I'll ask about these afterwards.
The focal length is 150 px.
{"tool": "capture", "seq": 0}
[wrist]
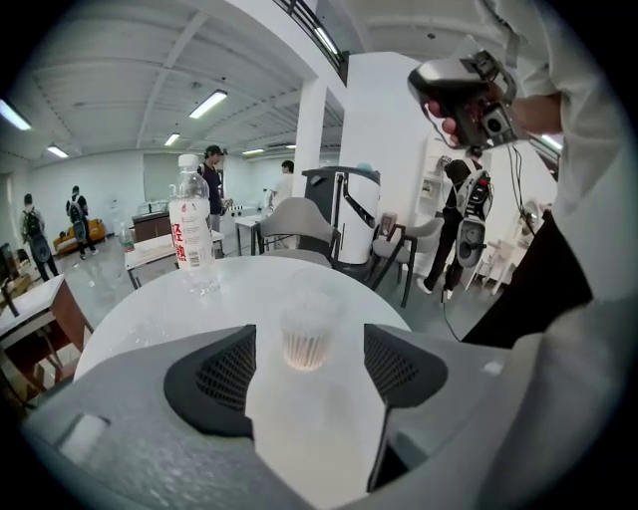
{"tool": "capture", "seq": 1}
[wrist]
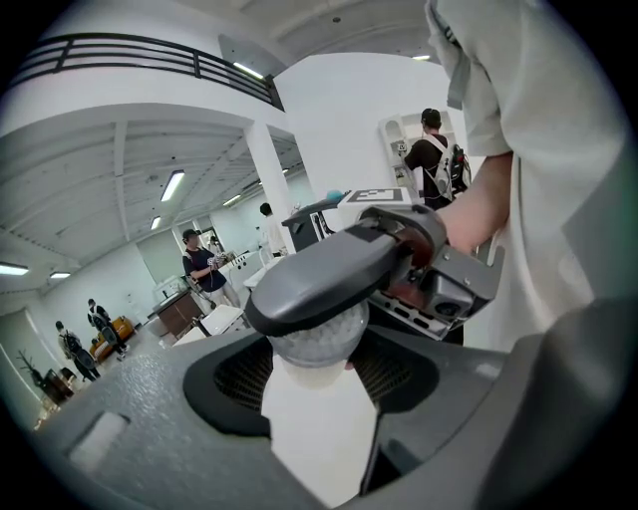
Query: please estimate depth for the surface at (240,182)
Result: The photo places the surface at (240,182) at a depth of 4.67 m.
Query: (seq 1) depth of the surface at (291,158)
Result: The photo places the surface at (291,158) at a depth of 4.42 m.
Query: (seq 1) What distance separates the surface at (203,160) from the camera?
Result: The distance between the lens and the surface at (203,160) is 2.25 m.
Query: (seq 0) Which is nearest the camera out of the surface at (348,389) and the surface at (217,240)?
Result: Depth-wise, of the surface at (348,389) and the surface at (217,240), the nearer is the surface at (348,389).
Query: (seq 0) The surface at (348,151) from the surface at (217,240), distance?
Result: The vector from the surface at (348,151) to the surface at (217,240) has a length of 2.54 m.
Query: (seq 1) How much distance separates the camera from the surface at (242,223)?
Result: The range from the camera to the surface at (242,223) is 6.26 m.
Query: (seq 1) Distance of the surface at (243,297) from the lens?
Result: The range from the camera to the surface at (243,297) is 3.16 m.
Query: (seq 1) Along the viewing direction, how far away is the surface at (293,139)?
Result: The range from the camera to the surface at (293,139) is 2.58 m.
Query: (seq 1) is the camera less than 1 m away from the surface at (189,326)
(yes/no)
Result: no
